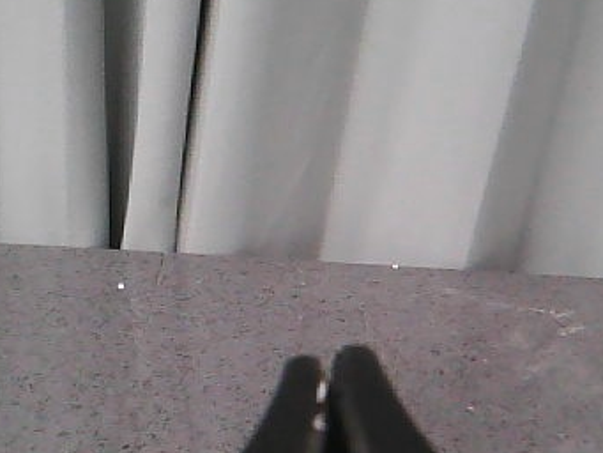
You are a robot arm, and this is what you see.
Question: For this image, determine the depth of the surface at (444, 46). [centimetres] Round it.
Answer: 63

Question: In terms of distance from the camera, does the surface at (260, 135) exceed the surface at (490, 418)? Answer yes or no.
Answer: Yes

Question: what depth is the surface at (0, 145) at
[centimetres] Round it.
Answer: 66

